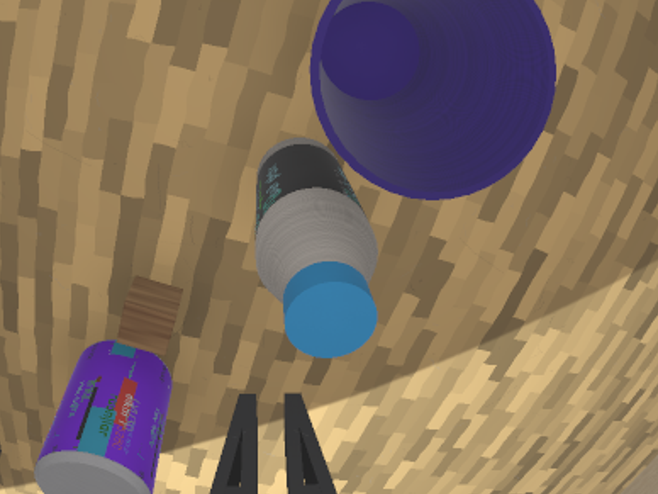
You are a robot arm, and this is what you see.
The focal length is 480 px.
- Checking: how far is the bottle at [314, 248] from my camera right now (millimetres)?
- In this image, the depth of the bottle at [314, 248] is roughly 163 mm.
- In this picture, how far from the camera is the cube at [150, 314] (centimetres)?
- From where the picture was taken, the cube at [150, 314] is about 26.6 cm away.
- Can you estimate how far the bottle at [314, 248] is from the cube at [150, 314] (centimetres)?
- The straight-line distance between the cube at [150, 314] and the bottle at [314, 248] is 14.9 cm.
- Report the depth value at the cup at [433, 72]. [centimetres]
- The distance from the camera to the cup at [433, 72] is 23.3 cm.
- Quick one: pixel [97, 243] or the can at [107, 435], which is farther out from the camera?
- Comparing how far the can at [107, 435] and pixel [97, 243] are from the camera, the farther is pixel [97, 243].
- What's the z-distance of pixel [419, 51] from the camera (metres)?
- Pixel [419, 51] sits 0.246 m from the camera.
